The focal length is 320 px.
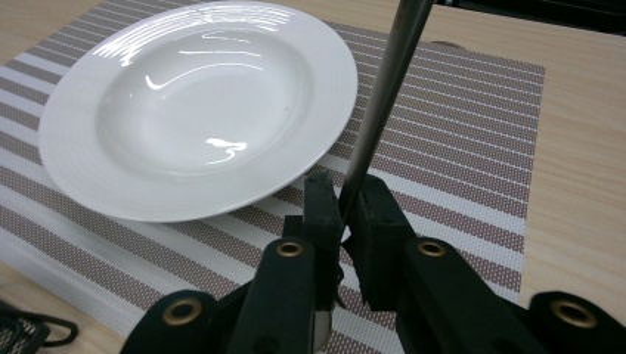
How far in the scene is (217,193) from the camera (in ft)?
0.571

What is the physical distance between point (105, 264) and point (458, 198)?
216mm

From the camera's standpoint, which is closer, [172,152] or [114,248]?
[114,248]

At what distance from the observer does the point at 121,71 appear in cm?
24.6

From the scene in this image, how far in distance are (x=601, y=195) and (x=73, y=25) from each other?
19.02 inches

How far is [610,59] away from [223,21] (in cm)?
32.3

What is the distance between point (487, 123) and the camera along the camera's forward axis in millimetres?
232

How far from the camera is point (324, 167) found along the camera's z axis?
21.8 cm

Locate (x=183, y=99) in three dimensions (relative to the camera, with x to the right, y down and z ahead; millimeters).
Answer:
(-102, -61, 253)

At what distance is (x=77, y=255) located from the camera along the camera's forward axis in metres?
0.191

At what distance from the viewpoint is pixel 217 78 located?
10.41 inches

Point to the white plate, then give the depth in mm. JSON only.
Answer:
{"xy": [200, 111], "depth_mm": 245}

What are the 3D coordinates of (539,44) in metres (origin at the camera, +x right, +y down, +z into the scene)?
(0.200, -0.116, 0.280)

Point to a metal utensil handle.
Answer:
(383, 95)

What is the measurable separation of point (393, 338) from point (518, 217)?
10.5cm

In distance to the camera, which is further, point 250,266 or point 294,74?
point 294,74

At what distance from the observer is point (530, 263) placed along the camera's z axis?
17.5 centimetres

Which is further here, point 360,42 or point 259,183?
point 360,42

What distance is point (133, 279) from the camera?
18.2 cm
